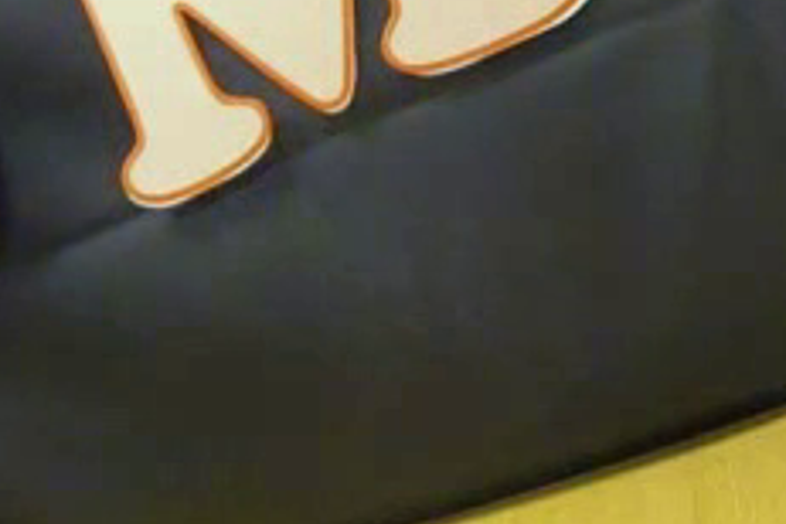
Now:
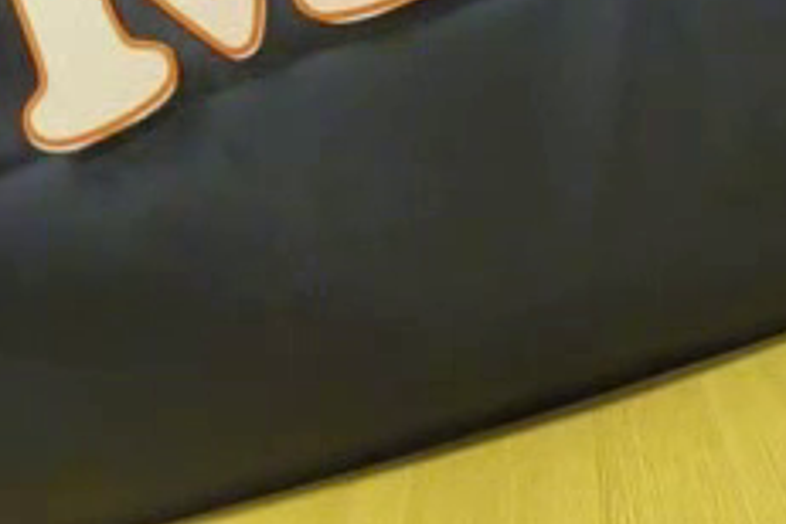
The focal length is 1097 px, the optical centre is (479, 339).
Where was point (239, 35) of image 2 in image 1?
[331, 90]
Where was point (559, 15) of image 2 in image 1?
[645, 60]
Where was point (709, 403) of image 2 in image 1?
out of view
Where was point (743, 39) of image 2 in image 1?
out of view
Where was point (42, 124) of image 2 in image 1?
[141, 180]
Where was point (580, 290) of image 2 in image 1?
[676, 332]
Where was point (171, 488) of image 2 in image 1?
out of view
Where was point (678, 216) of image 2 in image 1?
[771, 255]
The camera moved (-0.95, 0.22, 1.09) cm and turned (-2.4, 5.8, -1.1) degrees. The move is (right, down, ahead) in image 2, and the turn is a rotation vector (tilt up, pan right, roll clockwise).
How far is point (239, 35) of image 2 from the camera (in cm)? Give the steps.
In image 1: (331, 90)
Lens distortion: too large to triangulate
Estimated depth ≈ 69.7 cm
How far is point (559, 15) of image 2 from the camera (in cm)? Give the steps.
In image 1: (645, 60)
Lens distortion: too large to triangulate
Estimated depth ≈ 69.6 cm
